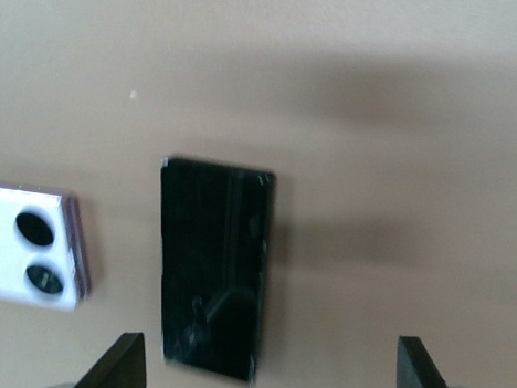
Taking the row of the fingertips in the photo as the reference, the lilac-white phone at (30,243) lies above it.
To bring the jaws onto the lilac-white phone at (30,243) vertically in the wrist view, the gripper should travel 7 millimeters up.
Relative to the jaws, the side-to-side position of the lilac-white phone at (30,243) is 180 millimeters to the left.
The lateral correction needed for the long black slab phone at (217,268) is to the left.
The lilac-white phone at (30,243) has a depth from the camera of 300 millimeters.
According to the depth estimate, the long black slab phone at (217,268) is 271 millimeters from the camera.
